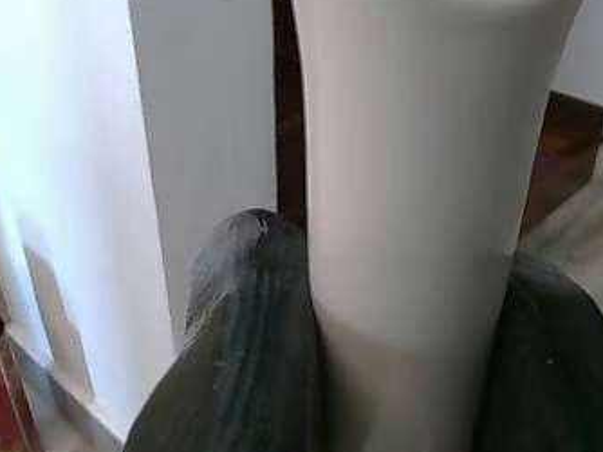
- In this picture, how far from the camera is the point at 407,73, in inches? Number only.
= 2.3
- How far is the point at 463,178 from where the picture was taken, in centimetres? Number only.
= 6.4
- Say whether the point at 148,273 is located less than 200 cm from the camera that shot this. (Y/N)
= Y
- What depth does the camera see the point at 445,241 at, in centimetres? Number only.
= 6.7
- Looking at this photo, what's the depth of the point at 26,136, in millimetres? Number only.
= 821
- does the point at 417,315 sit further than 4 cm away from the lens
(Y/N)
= Y
